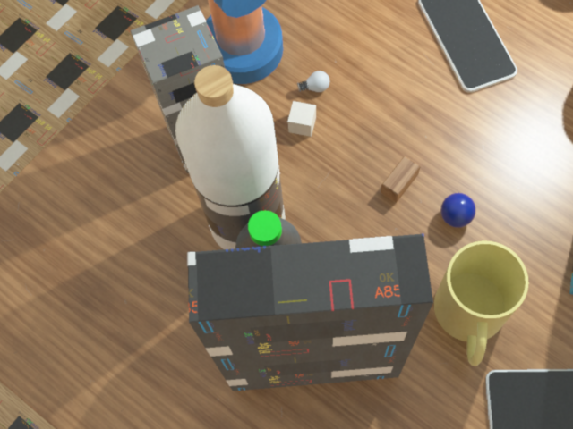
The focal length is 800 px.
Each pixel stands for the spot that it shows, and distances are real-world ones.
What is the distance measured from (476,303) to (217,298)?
1.298 feet

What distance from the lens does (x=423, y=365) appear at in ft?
2.851

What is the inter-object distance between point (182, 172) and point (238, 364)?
0.307 meters

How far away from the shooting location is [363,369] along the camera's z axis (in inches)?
31.83

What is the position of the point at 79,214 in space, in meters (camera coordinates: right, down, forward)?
(-0.243, -0.001, 0.954)

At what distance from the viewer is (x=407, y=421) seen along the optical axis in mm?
848

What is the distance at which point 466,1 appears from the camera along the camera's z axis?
3.389 feet

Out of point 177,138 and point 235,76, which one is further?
point 235,76

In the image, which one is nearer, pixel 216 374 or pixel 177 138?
pixel 177 138

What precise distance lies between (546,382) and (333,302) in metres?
0.373

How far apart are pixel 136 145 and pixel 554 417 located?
57.1 centimetres

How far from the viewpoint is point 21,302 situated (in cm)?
91.7

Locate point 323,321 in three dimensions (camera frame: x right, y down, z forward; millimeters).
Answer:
(28, 82, 614)

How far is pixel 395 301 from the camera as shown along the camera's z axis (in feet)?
1.928

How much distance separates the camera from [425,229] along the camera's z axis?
92.8cm

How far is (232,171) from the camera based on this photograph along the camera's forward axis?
0.711m
